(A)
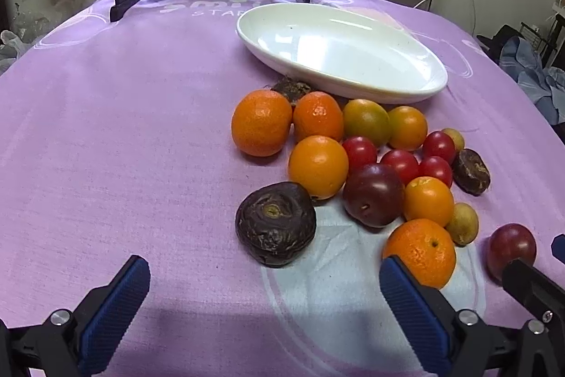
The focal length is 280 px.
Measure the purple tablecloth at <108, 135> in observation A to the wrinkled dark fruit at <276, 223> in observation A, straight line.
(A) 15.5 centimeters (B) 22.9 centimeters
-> (A) 15.5 centimeters
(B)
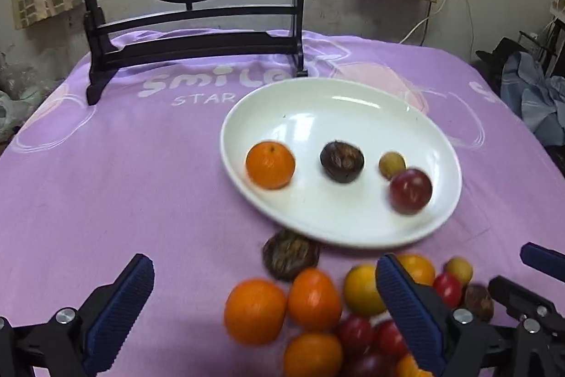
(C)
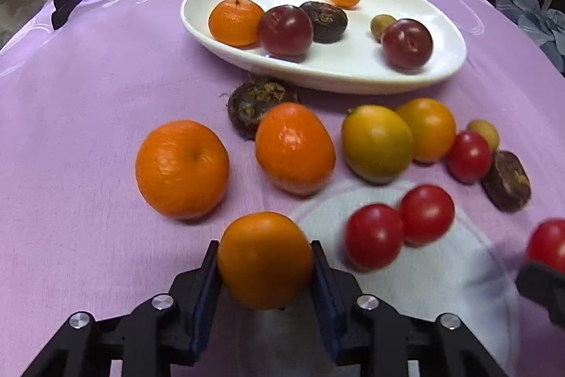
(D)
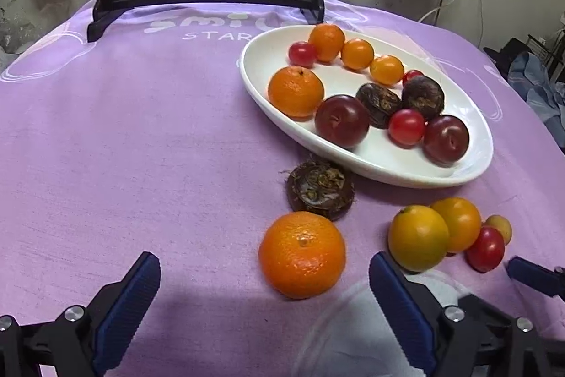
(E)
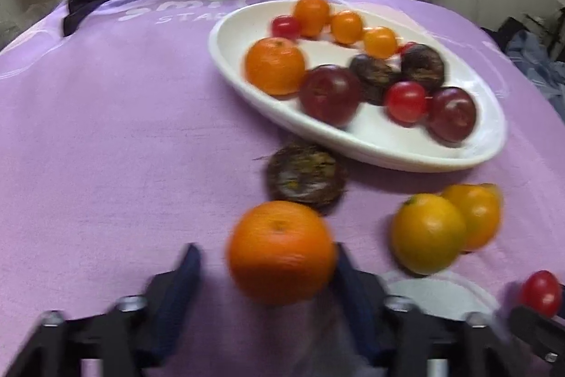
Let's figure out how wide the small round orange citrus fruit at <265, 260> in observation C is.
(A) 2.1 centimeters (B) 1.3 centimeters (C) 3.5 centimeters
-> (C) 3.5 centimeters
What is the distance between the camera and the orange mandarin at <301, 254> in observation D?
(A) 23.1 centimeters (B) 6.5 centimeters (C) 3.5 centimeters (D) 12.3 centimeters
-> (D) 12.3 centimeters
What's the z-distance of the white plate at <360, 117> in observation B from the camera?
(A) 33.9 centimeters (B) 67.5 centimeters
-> (A) 33.9 centimeters
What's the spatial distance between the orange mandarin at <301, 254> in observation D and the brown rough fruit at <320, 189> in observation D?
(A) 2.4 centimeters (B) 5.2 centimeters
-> (B) 5.2 centimeters
